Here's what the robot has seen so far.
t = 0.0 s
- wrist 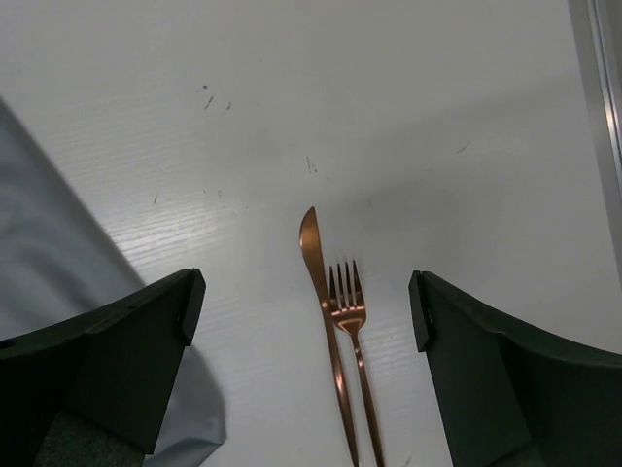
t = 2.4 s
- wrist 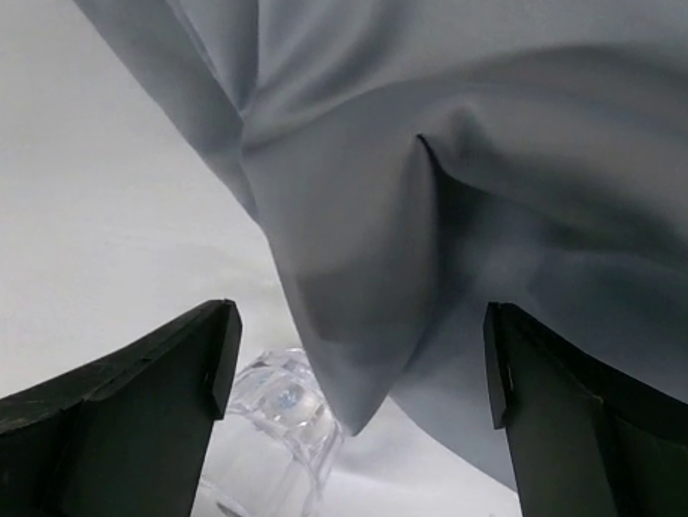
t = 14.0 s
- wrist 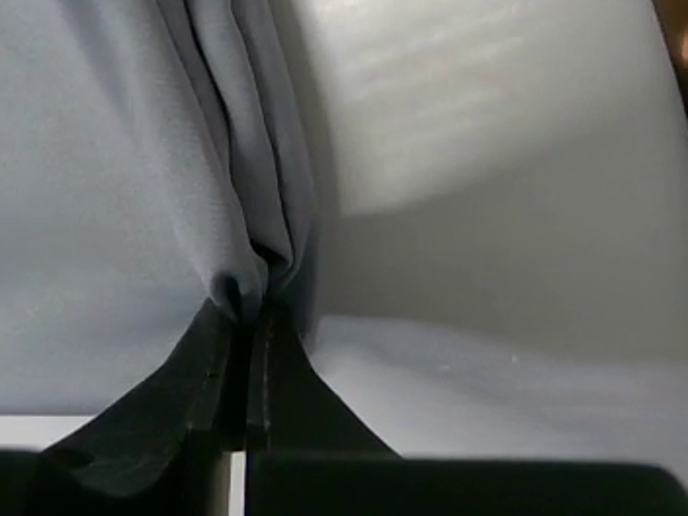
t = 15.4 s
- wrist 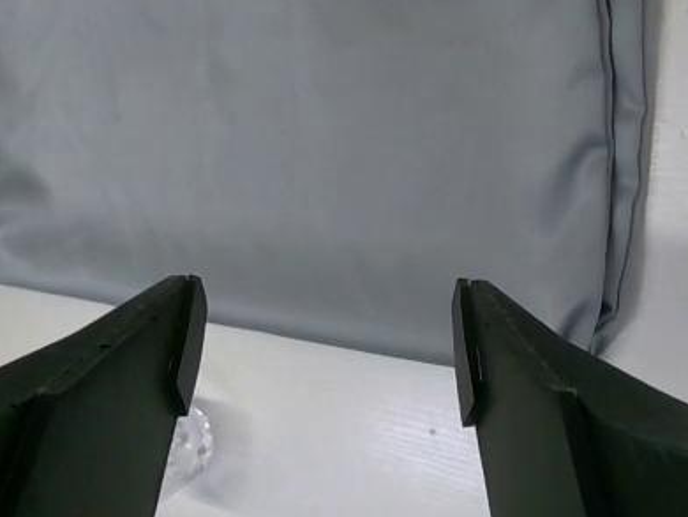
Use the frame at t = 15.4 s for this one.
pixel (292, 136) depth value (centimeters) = 34.9
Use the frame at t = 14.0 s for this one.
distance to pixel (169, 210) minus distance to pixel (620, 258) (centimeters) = 2.1
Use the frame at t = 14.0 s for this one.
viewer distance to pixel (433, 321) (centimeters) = 13.8
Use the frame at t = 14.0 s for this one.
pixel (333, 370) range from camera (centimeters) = 15.5
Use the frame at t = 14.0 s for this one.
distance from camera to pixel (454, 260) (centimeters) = 12.9
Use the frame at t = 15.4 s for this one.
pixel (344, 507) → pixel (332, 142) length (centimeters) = 18.7
